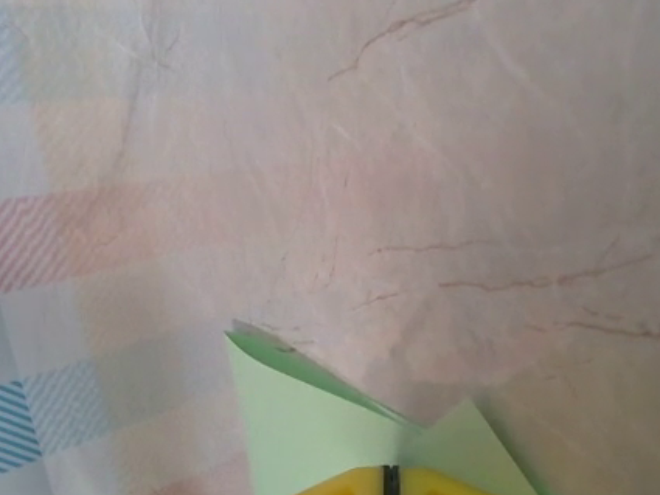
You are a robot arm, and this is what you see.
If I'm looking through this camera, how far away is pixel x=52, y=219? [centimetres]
Its depth is about 27.1 centimetres.
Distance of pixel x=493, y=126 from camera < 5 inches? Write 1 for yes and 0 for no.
1
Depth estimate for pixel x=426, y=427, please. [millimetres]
I'd estimate 85 millimetres.
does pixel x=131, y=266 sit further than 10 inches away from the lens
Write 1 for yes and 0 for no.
0
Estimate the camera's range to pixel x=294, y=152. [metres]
Pixel x=294, y=152 sits about 0.099 metres away.
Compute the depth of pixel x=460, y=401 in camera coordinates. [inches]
The camera is 3.1 inches from pixel x=460, y=401.
